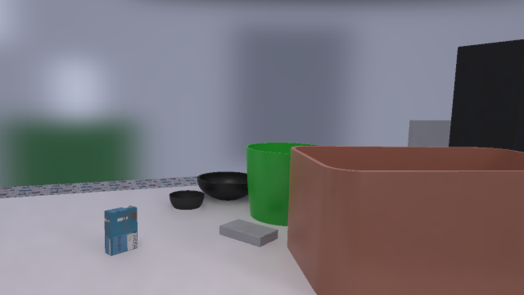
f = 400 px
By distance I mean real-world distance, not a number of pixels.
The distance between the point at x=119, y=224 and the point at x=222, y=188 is 10.1 in.
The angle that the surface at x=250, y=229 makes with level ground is 0 deg.
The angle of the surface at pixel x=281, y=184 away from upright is 5 deg.
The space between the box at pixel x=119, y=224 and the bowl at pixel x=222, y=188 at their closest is 8.8 in.
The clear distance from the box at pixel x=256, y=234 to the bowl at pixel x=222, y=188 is 4.9 in.
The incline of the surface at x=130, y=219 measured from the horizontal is 90 deg.
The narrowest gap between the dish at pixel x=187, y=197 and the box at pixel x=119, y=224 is 6.5 in.
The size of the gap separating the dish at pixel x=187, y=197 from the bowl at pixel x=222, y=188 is 0.4 in.
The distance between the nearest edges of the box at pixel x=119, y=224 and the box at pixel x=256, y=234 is 4.6 in.
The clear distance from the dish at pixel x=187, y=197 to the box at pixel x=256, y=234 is 4.5 in.
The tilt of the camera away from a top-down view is 83 deg.
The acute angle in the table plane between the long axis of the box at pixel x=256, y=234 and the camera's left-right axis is 37 deg.
